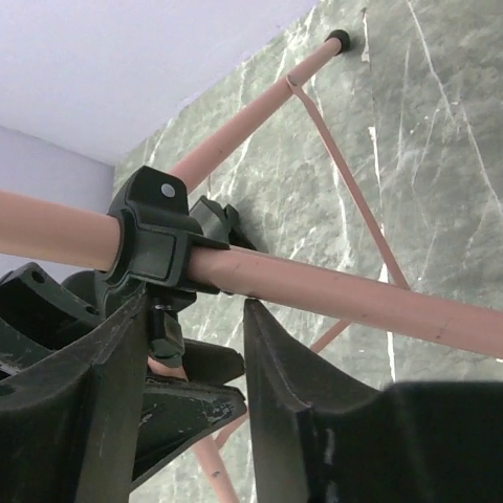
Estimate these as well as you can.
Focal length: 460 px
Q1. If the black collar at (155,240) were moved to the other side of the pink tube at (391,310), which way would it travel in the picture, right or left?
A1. right

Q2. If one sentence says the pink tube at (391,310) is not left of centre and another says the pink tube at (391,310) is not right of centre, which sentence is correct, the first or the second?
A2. the first

